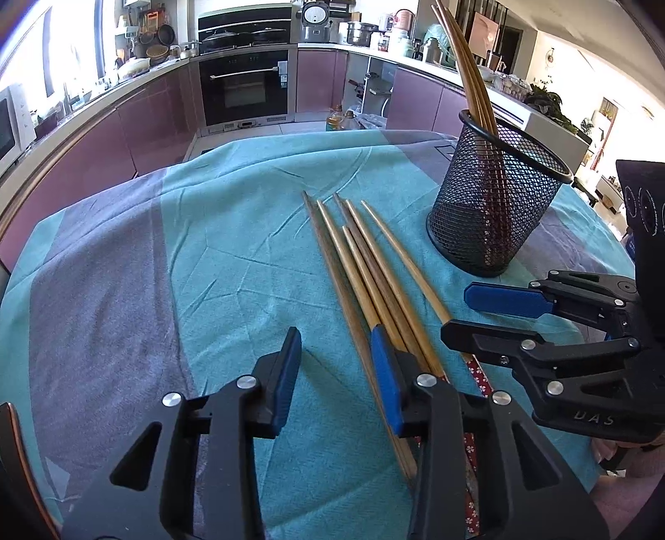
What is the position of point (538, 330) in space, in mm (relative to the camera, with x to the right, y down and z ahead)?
(140, 44, 130)

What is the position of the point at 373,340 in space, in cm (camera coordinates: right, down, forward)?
(1.7, 3.3, 11.0)

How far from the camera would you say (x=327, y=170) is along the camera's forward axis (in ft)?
0.71

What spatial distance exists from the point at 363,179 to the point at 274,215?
86 mm

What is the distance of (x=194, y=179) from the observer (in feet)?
0.69

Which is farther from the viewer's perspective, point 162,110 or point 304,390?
point 162,110

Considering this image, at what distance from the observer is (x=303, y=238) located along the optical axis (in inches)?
6.48

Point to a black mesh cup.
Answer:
(491, 208)

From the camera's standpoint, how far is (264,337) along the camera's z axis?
0.399 feet

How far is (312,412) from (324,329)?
4.3 cm

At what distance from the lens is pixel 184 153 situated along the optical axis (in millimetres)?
1498

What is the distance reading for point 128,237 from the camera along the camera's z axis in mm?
159

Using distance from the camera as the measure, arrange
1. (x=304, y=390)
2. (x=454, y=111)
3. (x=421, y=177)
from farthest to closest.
(x=454, y=111) → (x=421, y=177) → (x=304, y=390)

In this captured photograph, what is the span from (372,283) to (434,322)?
0.04 metres

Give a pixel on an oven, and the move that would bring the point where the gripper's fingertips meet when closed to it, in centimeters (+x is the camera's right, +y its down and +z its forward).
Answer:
(243, 87), offset (-75.9, -152.5, 151.8)

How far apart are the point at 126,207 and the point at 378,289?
0.24m

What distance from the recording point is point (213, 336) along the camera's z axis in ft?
0.39

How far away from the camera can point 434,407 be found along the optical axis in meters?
0.06

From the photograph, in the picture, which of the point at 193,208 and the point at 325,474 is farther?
the point at 193,208
